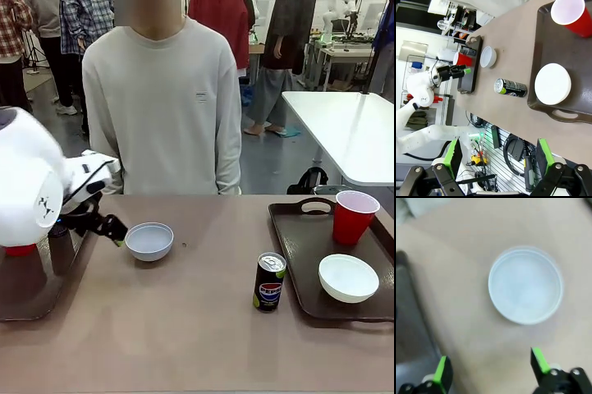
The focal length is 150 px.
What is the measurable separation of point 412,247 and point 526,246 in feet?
0.757

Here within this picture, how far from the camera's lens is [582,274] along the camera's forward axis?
0.882ft

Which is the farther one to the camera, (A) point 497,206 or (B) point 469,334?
(A) point 497,206

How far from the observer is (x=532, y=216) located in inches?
11.28

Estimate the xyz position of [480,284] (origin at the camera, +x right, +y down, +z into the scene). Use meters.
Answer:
(-0.023, -0.021, 0.255)

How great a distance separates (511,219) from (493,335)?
233mm

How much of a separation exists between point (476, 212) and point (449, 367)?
295 millimetres

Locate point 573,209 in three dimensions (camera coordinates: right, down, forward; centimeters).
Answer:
(21.1, -22.2, 30.0)

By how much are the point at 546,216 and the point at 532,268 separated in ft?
0.506

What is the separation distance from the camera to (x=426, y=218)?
27.6 centimetres

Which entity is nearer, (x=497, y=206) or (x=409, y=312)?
(x=409, y=312)

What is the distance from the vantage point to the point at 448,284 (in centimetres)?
25.3

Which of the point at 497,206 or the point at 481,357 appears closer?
the point at 481,357

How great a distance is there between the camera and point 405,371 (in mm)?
219

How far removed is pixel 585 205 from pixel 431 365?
54.3 centimetres

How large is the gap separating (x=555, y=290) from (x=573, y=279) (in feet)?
0.241

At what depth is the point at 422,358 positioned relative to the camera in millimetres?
226

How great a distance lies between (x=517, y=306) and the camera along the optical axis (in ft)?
0.763

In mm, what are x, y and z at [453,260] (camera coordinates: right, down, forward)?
(-74, -66, 261)

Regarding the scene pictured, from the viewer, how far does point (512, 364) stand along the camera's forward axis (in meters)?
0.235

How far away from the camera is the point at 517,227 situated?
0.915 feet
